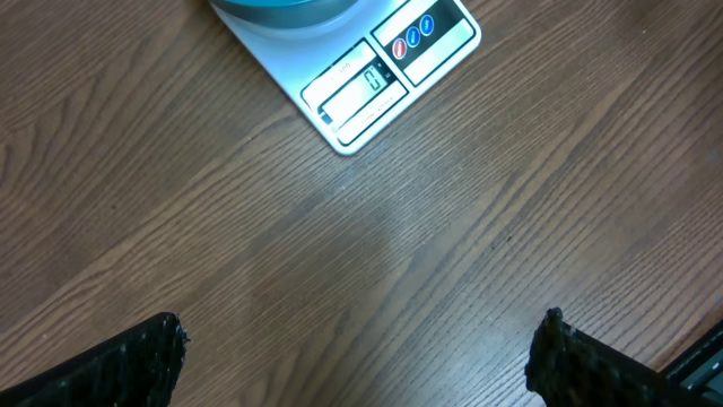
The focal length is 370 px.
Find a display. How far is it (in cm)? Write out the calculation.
Pixel: (367, 84)
Opposite edges: (330, 117), (381, 72)
Size in the image = √((381 − 330)² + (117 − 72)²) = 68 px
Physical size ≈ 5.3 cm
Depth = focal length × physical size / size in the image = 370 × 5.3 / 68 = 28.8 cm
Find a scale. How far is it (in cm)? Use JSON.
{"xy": [355, 66], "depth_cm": 28.5}
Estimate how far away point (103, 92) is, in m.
0.302
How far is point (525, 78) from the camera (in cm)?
30.8
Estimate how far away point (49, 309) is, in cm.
29.7
